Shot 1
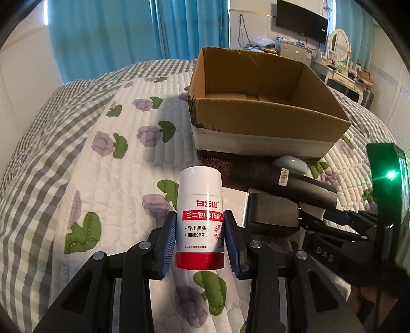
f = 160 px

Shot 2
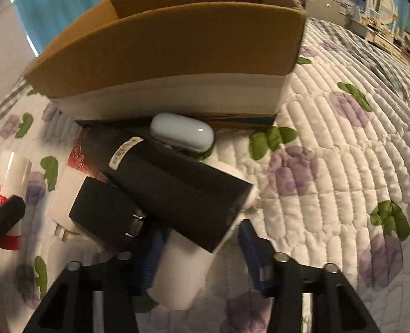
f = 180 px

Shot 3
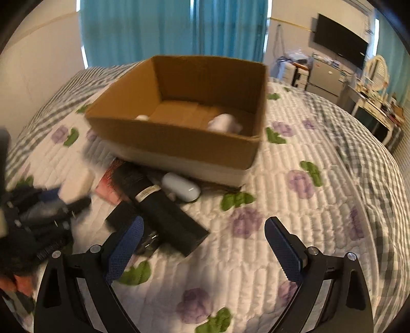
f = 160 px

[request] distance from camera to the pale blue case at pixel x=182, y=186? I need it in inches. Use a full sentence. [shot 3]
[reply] The pale blue case at pixel x=182, y=186 sits 7.1 inches from the camera.
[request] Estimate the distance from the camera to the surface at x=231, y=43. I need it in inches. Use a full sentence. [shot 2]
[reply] The z-distance from the camera to the surface at x=231, y=43 is 2.8 inches.
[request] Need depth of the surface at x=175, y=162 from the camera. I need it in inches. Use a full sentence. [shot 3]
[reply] The distance from the camera to the surface at x=175, y=162 is 6.7 inches.
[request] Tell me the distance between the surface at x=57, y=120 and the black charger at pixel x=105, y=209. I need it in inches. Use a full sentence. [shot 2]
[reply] The distance from the surface at x=57, y=120 to the black charger at pixel x=105, y=209 is 7.1 inches.
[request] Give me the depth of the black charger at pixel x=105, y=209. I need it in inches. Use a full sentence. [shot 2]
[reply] The black charger at pixel x=105, y=209 appears at a camera distance of 3.9 inches.
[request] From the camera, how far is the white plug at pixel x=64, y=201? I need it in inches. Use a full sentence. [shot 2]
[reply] The range from the camera to the white plug at pixel x=64, y=201 is 4.5 inches.
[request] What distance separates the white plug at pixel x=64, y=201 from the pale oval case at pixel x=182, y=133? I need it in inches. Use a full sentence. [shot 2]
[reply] Going straight from the white plug at pixel x=64, y=201 to the pale oval case at pixel x=182, y=133 covers 4.5 inches.
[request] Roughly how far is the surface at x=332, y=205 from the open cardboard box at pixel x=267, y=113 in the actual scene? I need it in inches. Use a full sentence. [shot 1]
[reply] The Euclidean distance from the surface at x=332, y=205 to the open cardboard box at pixel x=267, y=113 measures 5.1 inches.
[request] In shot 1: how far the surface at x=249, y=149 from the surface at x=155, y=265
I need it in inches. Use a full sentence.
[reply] The distance of the surface at x=249, y=149 from the surface at x=155, y=265 is about 6.6 inches.
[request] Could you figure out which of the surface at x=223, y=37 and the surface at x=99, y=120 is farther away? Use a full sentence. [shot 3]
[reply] Comparing the surface at x=99, y=120 and the surface at x=223, y=37, the more distant object is the surface at x=223, y=37.
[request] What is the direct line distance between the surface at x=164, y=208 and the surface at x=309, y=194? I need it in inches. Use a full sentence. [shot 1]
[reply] The actual distance between the surface at x=164, y=208 and the surface at x=309, y=194 is close to 6.7 inches.
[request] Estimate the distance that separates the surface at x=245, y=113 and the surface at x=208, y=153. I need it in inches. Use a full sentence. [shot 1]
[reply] In the real scene, the surface at x=245, y=113 and the surface at x=208, y=153 are separated by 3.3 inches, point to point.
